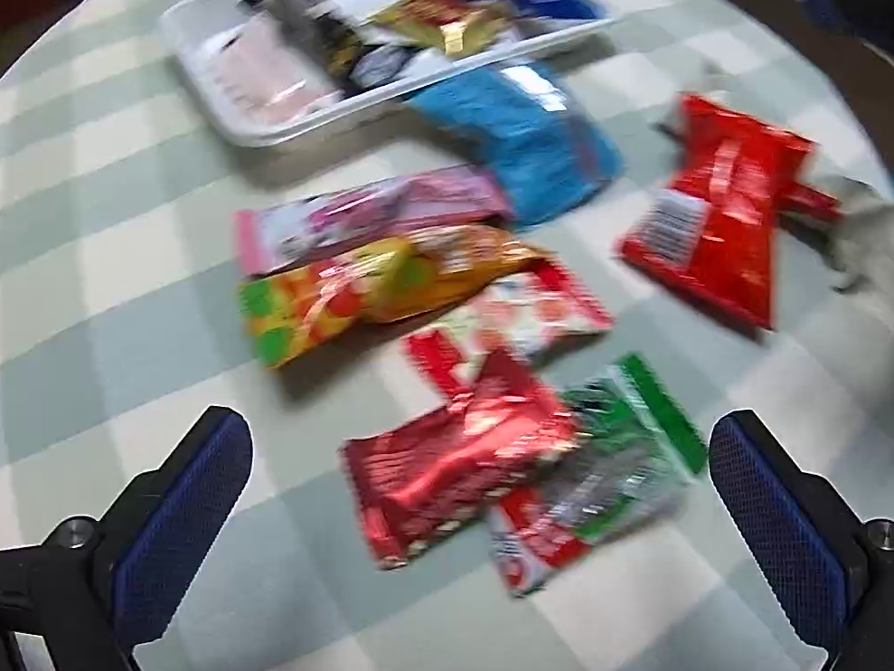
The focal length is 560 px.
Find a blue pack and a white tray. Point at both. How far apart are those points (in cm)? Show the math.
Blue pack: at (533, 132), depth ≈ 26.5 cm
White tray: at (244, 123), depth ≈ 25.3 cm
Difference in the image plane ≈ 14.2 cm
Depth difference = 26.5 - 25.3 = 1.2 cm
Straight-line distance = √(difference in the image plane² + depth difference²) = √(14.2² + 1.2²) = 14.3 cm
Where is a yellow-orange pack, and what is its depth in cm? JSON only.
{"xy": [371, 290], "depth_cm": 20.5}
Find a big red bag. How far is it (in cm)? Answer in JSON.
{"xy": [723, 204], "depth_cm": 23.6}
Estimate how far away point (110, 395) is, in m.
0.187
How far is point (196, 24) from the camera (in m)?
0.349
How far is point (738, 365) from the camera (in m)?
0.218
